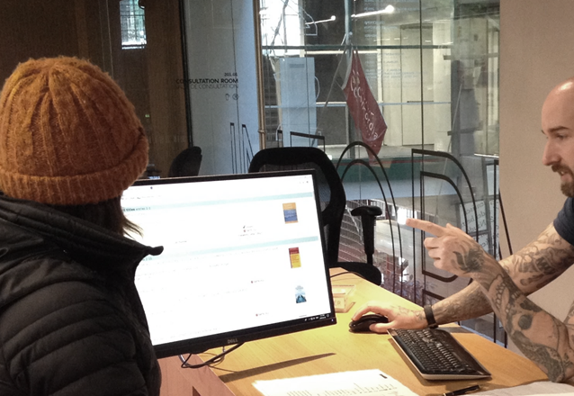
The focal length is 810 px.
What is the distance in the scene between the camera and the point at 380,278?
159 inches

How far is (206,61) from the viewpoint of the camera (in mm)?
7542

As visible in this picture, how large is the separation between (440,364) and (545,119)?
27.9 inches

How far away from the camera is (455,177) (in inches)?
181

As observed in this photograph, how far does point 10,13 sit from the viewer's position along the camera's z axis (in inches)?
278

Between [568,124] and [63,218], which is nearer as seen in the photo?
[63,218]

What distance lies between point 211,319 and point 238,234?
21 cm

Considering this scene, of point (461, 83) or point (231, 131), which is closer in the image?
point (461, 83)

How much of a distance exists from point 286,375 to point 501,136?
2.23 metres

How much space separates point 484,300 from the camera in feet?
7.48

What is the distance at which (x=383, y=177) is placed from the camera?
532cm

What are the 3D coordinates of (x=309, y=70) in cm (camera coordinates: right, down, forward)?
(17, -96, 612)

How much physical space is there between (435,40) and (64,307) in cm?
388

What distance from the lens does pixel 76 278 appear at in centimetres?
117

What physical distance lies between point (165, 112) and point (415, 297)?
3300mm

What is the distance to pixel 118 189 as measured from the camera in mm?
1265

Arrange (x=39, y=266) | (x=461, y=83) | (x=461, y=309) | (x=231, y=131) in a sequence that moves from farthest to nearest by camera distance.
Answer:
(x=231, y=131)
(x=461, y=83)
(x=461, y=309)
(x=39, y=266)

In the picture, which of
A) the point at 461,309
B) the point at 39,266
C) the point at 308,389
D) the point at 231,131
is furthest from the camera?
the point at 231,131

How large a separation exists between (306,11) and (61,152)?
16.8 feet

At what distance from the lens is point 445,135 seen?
4656mm

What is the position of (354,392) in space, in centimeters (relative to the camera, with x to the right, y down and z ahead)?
(15, 43, 178)

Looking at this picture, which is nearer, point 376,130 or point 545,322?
point 545,322

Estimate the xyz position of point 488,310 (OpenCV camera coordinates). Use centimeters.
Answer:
(57, 32, 229)
